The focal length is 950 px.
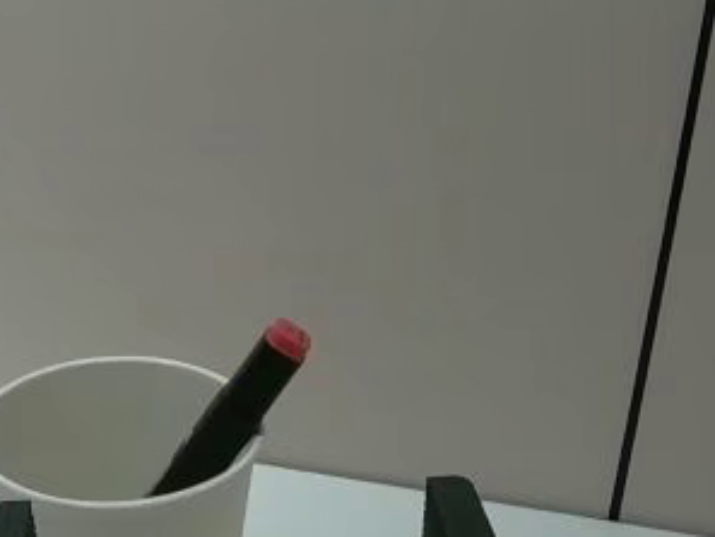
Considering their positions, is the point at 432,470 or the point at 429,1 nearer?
the point at 429,1

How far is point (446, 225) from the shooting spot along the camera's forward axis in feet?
1.31

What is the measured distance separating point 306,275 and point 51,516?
201mm

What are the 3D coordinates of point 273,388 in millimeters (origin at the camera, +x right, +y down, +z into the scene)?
(-24, 33, 264)

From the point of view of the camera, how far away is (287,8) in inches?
14.72

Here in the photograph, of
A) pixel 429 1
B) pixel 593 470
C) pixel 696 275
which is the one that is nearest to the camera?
pixel 429 1

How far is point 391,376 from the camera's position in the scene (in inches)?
16.95

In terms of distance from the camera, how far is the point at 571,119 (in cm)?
37.6

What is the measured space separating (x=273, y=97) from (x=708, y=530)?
26.2 centimetres

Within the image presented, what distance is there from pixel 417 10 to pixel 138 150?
13.3 cm

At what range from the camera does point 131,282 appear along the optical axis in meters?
0.43

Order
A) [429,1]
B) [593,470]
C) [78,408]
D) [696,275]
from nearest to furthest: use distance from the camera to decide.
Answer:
[78,408]
[429,1]
[696,275]
[593,470]

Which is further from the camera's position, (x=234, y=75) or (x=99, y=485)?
(x=234, y=75)

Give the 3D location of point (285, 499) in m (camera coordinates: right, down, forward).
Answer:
(-0.033, 0.104, 0.429)

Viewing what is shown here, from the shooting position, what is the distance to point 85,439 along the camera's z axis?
308 mm

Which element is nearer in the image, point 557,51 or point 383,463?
point 557,51

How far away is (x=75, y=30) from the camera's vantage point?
1.278 ft

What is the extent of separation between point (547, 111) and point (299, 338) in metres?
0.17

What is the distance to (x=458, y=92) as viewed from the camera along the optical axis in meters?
0.38

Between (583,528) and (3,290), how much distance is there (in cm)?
28.7

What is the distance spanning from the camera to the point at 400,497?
0.44 m

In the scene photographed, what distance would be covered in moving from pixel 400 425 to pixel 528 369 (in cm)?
6.3

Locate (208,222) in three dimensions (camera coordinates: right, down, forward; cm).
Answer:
(-6.6, -2.0, 41.5)
